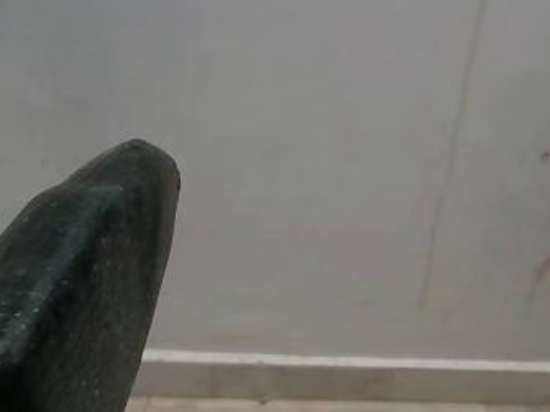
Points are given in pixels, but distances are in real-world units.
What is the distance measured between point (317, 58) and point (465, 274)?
42.5 centimetres

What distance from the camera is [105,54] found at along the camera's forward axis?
83.4cm

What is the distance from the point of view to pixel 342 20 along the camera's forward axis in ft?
2.65

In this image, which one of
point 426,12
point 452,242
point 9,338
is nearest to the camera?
point 9,338

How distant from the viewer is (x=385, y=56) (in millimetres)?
831

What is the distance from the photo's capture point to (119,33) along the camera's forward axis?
81.9 cm

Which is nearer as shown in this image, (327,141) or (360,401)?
(327,141)

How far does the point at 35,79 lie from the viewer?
2.802ft

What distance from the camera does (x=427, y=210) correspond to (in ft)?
3.14

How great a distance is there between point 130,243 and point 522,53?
843 millimetres

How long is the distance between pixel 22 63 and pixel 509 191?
2.230 ft

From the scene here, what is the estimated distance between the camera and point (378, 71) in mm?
842

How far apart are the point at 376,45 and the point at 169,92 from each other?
0.27 m

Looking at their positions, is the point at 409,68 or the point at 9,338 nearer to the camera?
the point at 9,338

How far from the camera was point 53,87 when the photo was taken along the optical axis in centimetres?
86.0

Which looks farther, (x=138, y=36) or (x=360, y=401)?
(x=360, y=401)

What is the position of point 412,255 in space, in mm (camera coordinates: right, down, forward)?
(208, 73, 1001)

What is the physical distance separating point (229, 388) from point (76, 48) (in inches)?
23.79

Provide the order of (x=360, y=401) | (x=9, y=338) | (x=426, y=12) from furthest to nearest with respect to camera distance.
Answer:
(x=360, y=401), (x=426, y=12), (x=9, y=338)

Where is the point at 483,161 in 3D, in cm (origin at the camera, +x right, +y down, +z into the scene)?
(29.2, -6.2, 91.3)

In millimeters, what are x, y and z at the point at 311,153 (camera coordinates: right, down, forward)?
(50, -72, 906)

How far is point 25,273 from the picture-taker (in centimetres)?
6.8

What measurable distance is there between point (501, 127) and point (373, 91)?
0.19 metres
